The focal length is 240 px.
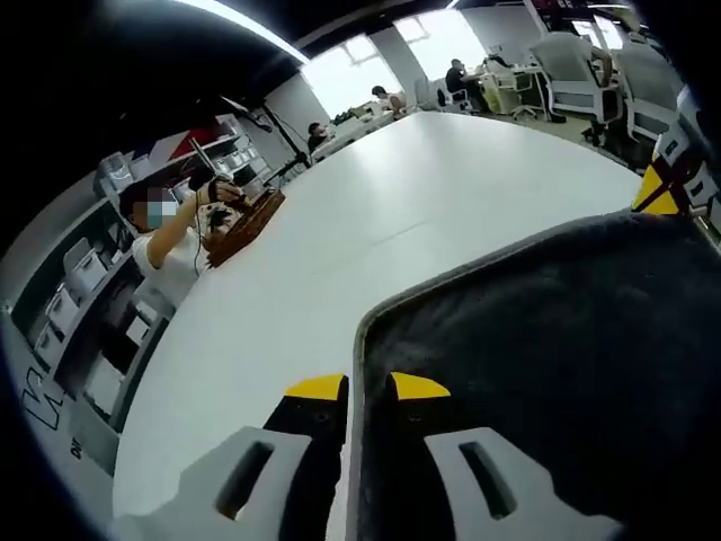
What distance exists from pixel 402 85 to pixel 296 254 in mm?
5618

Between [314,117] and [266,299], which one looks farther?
[314,117]

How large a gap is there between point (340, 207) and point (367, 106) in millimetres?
3242

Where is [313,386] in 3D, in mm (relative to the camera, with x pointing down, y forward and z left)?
(51, 96, 23)

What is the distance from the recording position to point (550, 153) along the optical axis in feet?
0.69

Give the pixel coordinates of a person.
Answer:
(170, 237)

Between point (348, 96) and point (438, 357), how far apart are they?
555.9 centimetres

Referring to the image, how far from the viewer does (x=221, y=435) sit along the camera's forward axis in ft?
0.55

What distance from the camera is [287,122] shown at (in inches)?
169.83

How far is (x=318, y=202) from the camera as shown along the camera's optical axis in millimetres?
570

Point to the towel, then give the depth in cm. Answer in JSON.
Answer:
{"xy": [541, 361], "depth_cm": 9.2}

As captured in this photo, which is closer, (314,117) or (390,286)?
(390,286)

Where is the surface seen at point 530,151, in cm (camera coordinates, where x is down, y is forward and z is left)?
(-16.5, 23.9, -22.9)

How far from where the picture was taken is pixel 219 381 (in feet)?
0.79

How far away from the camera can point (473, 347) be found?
4.83 inches

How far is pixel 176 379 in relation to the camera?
32.8 cm

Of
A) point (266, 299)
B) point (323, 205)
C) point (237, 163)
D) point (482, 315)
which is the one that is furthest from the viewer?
point (237, 163)

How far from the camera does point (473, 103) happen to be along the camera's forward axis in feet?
11.14

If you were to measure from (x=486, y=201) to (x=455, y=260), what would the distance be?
8.9cm

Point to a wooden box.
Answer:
(243,220)
